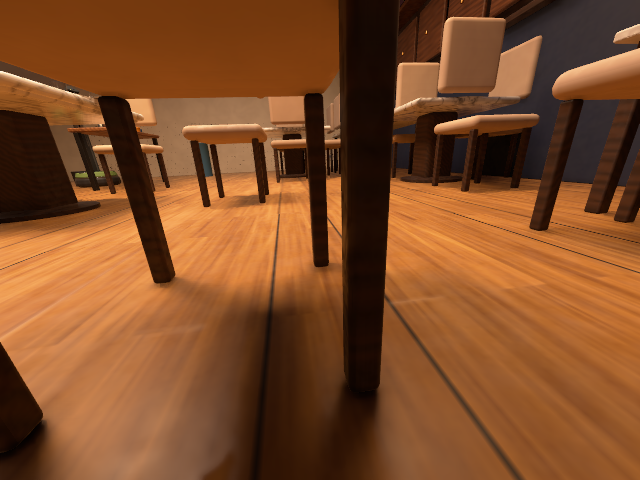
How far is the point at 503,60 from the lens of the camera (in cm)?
257.2

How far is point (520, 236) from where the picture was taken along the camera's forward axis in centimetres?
87.5

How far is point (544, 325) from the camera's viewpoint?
0.433 m

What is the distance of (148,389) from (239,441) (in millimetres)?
171

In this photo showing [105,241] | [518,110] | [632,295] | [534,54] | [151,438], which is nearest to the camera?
[151,438]

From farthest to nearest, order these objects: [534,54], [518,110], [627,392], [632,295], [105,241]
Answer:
[518,110], [534,54], [105,241], [632,295], [627,392]

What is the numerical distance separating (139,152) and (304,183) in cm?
254.0

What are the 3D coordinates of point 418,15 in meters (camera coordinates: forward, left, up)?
(3.967, -1.642, 3.744)

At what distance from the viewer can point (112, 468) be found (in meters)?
0.257

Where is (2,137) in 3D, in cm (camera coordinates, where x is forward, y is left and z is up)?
(149.6, 199.7, 64.5)

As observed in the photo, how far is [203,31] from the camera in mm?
275

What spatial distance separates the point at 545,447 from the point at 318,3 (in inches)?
20.46

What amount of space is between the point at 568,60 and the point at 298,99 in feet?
9.162

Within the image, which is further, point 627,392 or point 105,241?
point 105,241

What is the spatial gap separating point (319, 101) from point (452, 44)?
2.103 m

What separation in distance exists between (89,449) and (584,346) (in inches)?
27.78

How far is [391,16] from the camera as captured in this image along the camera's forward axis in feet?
0.622

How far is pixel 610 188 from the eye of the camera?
1.065m

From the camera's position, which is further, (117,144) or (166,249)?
(166,249)

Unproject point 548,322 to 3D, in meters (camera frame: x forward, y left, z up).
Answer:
(0.440, -0.423, -0.153)

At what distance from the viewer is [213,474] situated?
248mm

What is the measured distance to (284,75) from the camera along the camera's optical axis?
17.01 inches

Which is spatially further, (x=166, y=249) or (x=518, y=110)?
(x=518, y=110)
